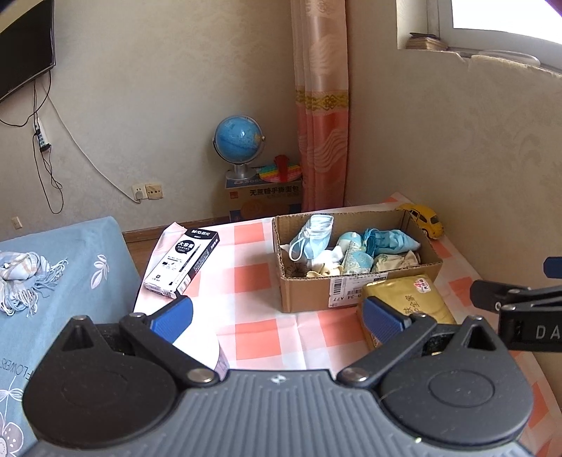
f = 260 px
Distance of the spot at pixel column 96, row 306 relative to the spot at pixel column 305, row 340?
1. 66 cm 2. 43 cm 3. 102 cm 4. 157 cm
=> 1
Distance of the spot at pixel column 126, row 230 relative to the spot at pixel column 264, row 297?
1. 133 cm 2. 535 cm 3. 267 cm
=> 1
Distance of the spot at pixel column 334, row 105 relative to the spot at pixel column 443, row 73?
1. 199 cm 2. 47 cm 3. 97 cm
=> 2
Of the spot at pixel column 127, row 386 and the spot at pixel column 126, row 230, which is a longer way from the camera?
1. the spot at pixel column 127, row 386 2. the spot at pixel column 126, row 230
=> 2
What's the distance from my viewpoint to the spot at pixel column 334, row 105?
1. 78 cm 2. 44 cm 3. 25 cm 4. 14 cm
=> 1
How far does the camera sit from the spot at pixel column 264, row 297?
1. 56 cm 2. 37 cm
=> 2
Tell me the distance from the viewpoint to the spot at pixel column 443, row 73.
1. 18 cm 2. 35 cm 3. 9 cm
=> 2
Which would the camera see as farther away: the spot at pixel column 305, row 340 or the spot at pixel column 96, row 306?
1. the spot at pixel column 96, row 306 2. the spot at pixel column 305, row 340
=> 1
